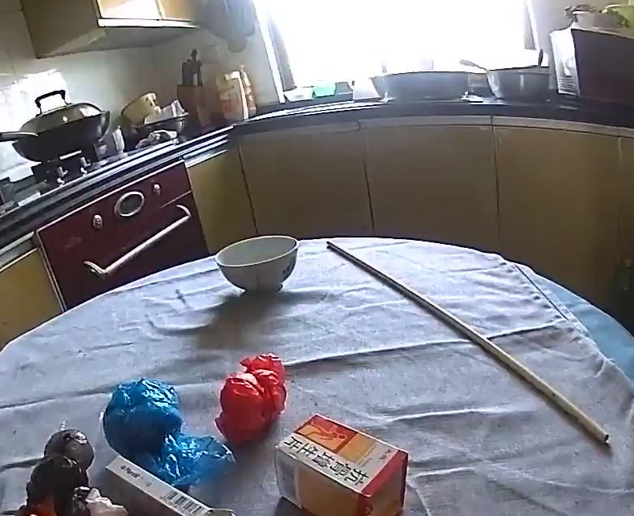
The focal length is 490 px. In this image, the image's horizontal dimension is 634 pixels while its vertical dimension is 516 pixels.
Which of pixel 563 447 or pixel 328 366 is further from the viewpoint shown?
pixel 328 366

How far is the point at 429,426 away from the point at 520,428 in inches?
3.18

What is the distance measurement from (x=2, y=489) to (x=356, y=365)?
14.79 inches

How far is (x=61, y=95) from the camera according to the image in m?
1.34

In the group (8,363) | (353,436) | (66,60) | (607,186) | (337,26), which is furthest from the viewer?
(337,26)

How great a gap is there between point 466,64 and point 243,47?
982mm

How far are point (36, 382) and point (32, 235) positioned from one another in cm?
40.2

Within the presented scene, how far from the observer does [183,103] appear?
2135 mm

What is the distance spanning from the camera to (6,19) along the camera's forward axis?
1386 mm

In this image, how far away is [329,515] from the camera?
0.30 metres

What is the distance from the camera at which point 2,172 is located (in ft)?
4.49

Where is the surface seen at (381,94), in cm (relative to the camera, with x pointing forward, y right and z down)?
(172.4, 25.1, -60.3)

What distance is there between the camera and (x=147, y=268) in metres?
1.16

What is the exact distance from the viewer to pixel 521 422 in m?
0.38

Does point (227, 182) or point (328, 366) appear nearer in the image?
point (328, 366)

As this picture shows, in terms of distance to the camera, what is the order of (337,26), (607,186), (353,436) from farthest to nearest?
(337,26)
(607,186)
(353,436)

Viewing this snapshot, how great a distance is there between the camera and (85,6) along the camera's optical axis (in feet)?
4.66

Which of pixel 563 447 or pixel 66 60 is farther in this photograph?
pixel 66 60

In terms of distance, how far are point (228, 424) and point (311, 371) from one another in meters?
0.12

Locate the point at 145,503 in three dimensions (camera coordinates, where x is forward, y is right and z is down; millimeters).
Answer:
(288, -114, 164)

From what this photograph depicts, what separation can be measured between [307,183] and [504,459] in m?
1.44

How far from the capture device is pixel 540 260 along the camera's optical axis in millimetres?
1559

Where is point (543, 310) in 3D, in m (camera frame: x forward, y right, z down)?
(0.554, 0.276, 0.045)
